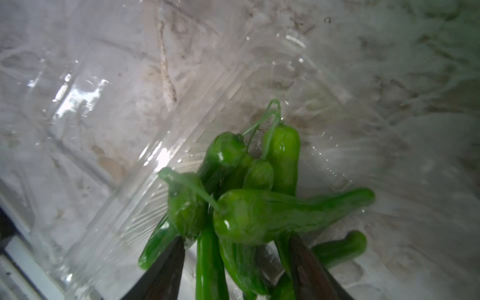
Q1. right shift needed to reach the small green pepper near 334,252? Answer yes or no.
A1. yes

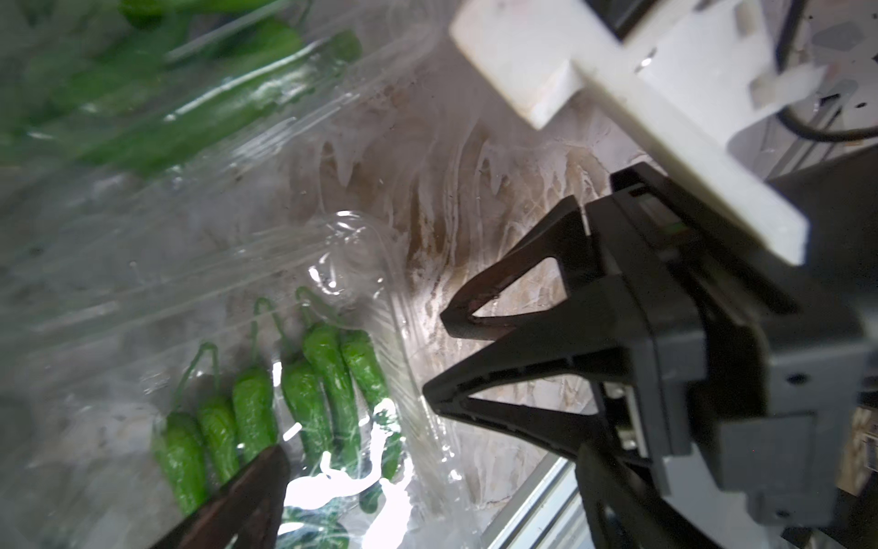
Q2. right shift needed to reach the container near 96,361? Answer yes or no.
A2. no

